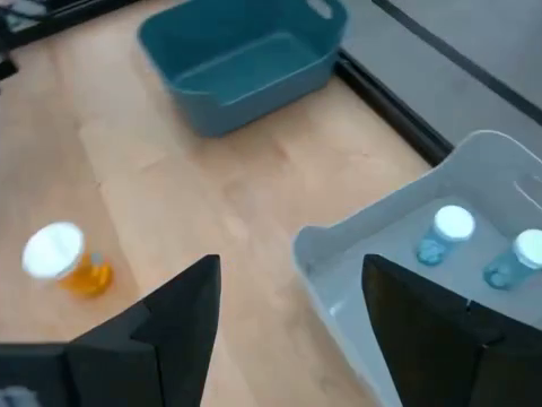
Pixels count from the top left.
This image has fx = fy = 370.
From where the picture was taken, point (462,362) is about 6.3 cm away.
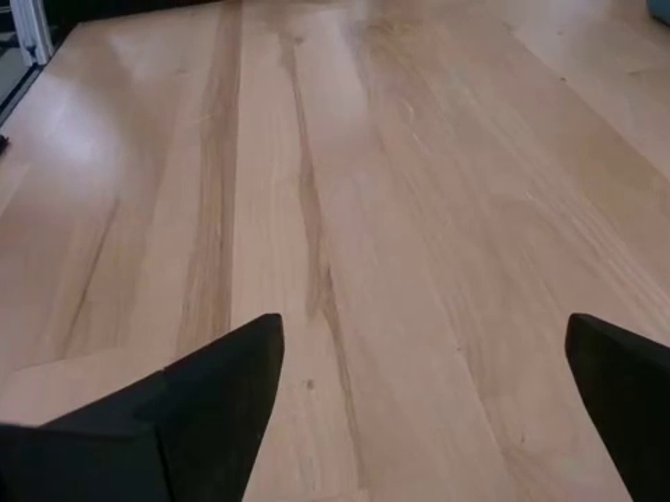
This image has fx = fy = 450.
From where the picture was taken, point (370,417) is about 16.4 cm away.
